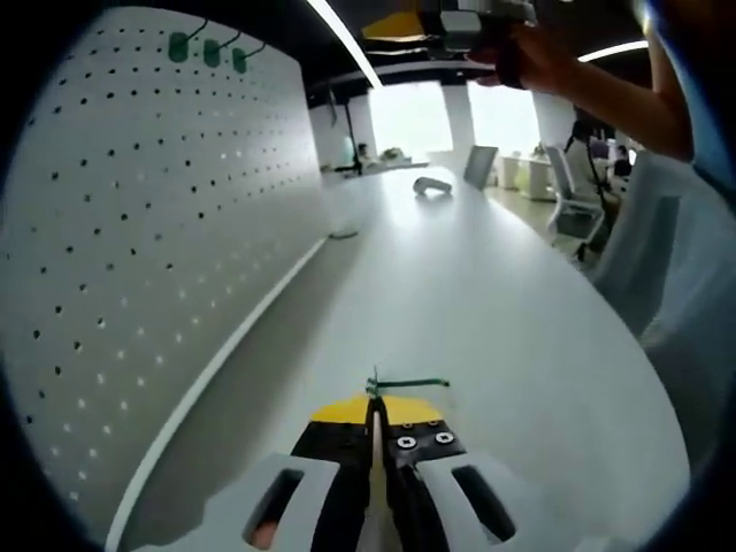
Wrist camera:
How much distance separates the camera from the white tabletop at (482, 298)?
21.9 cm

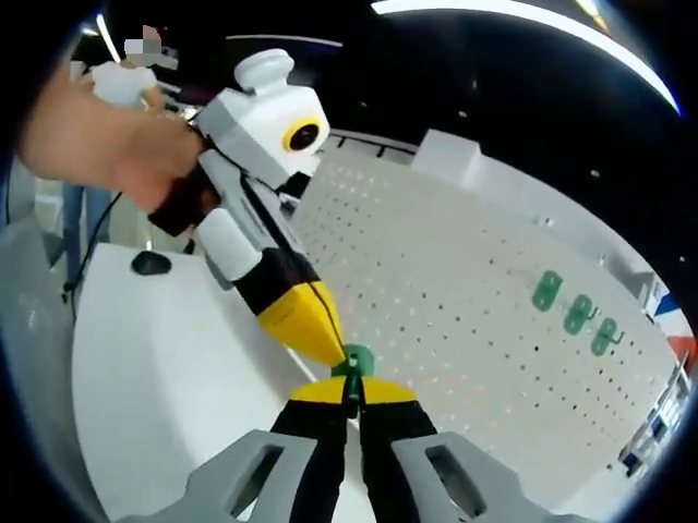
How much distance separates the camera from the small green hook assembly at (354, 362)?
12.0 cm

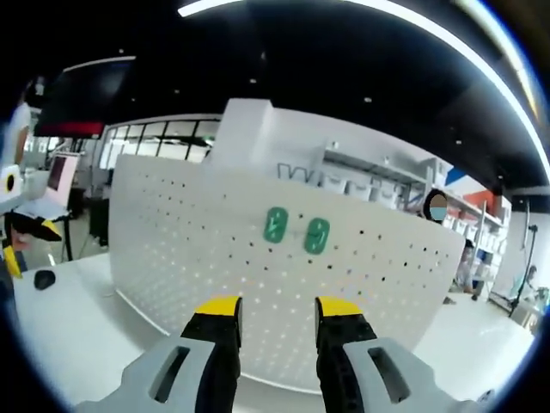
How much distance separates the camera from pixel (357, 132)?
242.3 cm

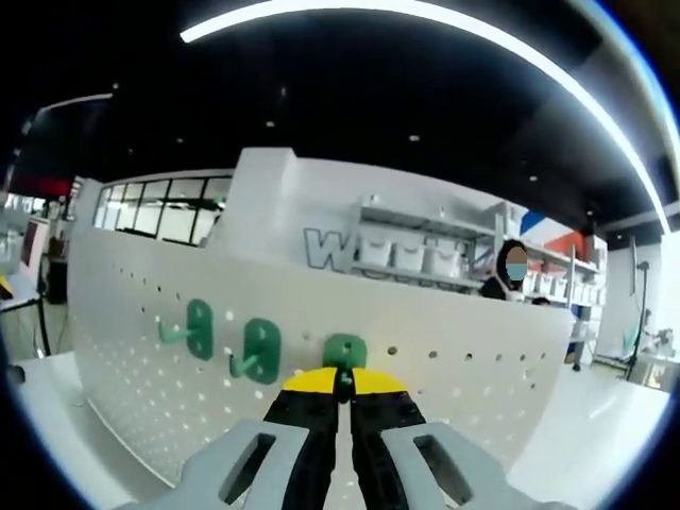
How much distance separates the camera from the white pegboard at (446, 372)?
11.8 cm

